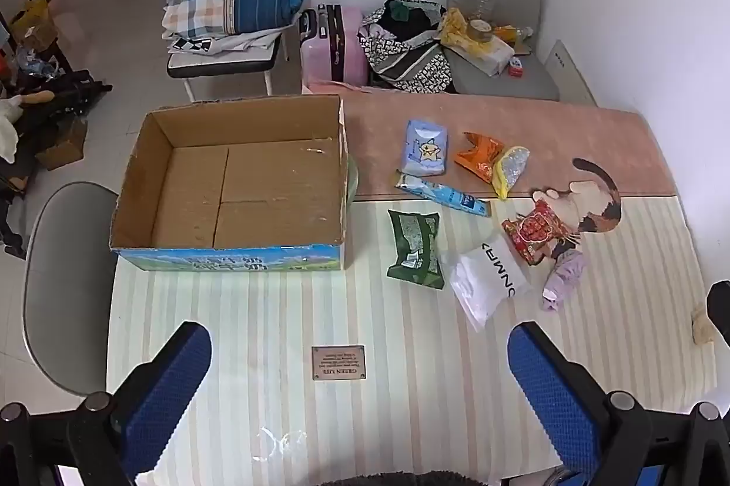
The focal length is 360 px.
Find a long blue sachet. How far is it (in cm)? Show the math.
Pixel: (442, 192)
Edges: (399, 180), (489, 211)
Size in the image = sqrt((489 - 399)^2 + (211 - 180)^2) = 95 px
Real size: about 16.3 cm
Depth = focal length * real size / size in the image = 360 * 16.3 / 95 = 61.8 cm
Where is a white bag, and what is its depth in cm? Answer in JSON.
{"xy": [486, 280], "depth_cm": 49.4}
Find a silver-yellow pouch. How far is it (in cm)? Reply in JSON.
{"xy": [511, 170], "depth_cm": 60.1}
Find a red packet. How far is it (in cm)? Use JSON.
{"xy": [536, 230], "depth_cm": 55.9}
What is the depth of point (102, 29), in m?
2.037
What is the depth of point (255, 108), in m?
0.564
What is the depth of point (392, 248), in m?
0.569
